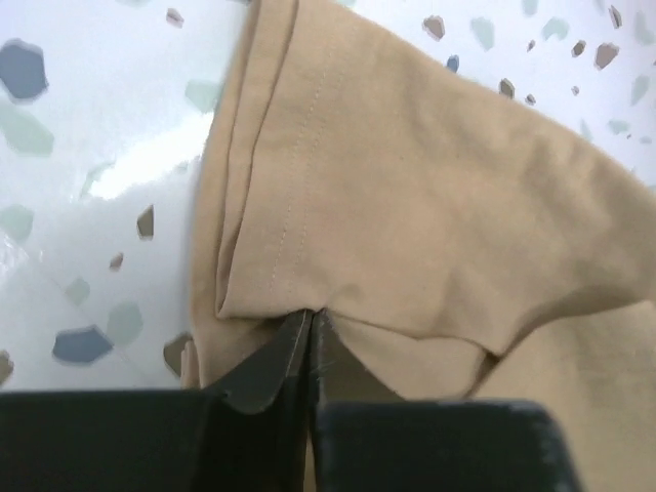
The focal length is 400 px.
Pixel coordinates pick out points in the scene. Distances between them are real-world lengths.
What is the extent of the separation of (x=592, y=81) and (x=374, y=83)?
13.9 centimetres

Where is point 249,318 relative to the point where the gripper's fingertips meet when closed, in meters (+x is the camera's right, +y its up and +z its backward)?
(-0.022, 0.000, 0.007)

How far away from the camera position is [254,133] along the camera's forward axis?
139 millimetres

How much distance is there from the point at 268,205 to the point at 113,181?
1.93 inches

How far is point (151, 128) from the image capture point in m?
0.126

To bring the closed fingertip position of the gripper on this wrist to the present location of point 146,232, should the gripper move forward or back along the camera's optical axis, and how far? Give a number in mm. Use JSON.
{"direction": "back", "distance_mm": 20}

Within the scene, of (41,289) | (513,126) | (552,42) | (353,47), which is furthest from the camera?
(552,42)

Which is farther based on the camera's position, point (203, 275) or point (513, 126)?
point (513, 126)

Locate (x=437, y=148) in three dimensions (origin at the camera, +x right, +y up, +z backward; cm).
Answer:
(4.2, 4.2, -16.5)

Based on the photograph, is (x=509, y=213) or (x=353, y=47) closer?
(x=353, y=47)

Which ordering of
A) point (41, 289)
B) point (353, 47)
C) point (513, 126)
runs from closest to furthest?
point (41, 289), point (353, 47), point (513, 126)

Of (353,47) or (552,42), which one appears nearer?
(353,47)

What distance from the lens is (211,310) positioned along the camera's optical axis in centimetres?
13.6

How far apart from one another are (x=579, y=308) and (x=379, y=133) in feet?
0.429

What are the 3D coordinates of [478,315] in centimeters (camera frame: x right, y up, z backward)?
(6.5, -3.0, -17.9)

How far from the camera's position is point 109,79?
12.0cm

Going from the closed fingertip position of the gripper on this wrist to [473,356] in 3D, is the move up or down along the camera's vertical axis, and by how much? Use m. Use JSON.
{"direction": "down", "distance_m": 0.024}

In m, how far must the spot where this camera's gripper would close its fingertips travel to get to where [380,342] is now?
0.034

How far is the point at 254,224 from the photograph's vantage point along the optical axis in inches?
5.46

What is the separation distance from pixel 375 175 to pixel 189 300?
8.3 cm

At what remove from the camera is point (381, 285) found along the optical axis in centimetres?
16.2

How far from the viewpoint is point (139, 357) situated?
0.130 meters

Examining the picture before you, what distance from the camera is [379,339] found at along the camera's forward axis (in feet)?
0.534

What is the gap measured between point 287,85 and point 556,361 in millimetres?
173

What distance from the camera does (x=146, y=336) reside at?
0.428 ft

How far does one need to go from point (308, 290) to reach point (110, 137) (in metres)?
0.081

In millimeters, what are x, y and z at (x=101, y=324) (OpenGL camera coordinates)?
(-73, -24, -125)
